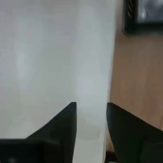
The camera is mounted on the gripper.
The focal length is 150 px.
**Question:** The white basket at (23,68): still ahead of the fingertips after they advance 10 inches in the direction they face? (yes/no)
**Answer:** No

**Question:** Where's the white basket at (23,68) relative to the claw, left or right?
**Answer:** Left

